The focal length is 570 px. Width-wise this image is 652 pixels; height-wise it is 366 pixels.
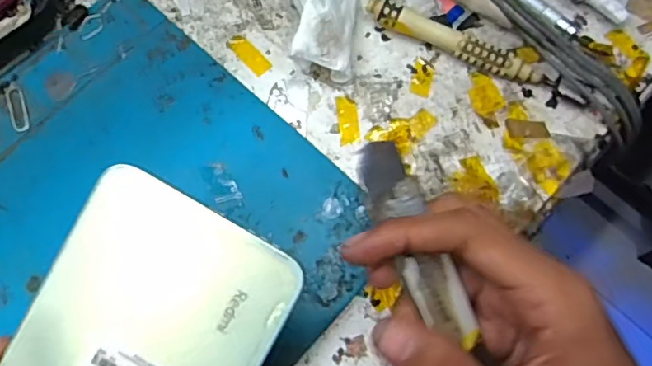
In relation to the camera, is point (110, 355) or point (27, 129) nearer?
point (110, 355)

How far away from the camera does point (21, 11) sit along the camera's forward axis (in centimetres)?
25.5

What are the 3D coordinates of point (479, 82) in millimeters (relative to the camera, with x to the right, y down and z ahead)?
(78, -52, 289)

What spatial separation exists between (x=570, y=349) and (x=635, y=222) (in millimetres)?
1116

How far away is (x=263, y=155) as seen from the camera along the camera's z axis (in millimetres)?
270

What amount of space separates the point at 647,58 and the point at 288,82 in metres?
0.19

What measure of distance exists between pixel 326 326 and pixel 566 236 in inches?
41.79

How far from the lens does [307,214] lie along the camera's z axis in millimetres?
263

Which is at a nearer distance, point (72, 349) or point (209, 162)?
point (72, 349)

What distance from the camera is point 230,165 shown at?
26.9 cm

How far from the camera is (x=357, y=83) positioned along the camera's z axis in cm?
28.7

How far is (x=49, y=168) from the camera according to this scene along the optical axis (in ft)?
0.87

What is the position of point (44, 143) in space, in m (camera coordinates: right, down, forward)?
(-0.136, -0.019, 0.270)

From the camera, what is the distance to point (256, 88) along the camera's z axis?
0.28 m

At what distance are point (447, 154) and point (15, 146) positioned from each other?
208mm

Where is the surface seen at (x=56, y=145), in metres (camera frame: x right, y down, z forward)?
(-0.129, -0.018, 0.270)

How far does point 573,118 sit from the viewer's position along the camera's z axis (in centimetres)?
28.5

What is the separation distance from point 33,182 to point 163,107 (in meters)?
0.07

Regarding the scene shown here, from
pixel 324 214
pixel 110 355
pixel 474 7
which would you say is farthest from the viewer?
pixel 474 7

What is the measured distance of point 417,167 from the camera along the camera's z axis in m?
0.27

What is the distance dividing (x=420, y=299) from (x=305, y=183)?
0.08m

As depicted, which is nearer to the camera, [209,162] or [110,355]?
[110,355]

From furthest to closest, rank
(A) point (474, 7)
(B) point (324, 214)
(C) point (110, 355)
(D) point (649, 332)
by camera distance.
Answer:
(D) point (649, 332) → (A) point (474, 7) → (B) point (324, 214) → (C) point (110, 355)
